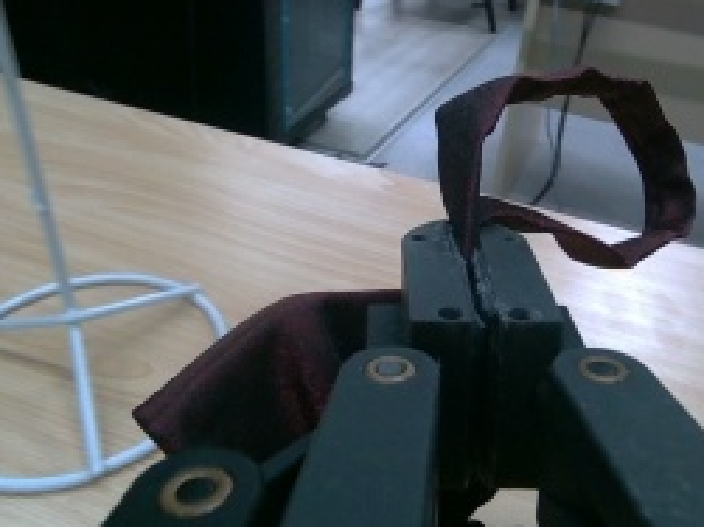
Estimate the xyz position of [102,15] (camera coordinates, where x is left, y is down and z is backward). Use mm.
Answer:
(517, -520, -1307)

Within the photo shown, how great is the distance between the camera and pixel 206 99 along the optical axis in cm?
151.6

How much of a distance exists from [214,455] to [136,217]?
0.387 meters

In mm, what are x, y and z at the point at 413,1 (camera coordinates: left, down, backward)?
(-354, -1488, -3385)

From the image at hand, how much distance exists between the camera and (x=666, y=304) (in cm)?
36.0

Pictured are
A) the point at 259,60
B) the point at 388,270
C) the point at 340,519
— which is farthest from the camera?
the point at 259,60

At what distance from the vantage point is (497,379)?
7.9 centimetres

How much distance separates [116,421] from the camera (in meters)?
0.287

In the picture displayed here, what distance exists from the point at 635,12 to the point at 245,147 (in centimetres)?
107.3

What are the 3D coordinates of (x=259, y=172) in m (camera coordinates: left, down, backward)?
(0.070, -0.071, -0.479)

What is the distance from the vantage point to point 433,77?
2407 millimetres

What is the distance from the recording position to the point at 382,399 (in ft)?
0.218

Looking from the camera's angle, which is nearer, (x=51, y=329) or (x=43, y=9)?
(x=51, y=329)

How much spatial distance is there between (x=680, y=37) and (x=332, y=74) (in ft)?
3.569

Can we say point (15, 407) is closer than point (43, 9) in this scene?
Yes

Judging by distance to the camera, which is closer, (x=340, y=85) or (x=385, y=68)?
(x=340, y=85)

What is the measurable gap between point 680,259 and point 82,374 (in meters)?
0.366

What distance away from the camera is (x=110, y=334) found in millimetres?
332

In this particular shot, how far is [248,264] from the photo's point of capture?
0.383 metres

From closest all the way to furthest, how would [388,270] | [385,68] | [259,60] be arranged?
[388,270] < [259,60] < [385,68]

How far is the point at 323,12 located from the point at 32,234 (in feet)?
5.133

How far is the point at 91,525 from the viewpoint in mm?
247

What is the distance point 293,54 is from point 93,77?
19.92 inches
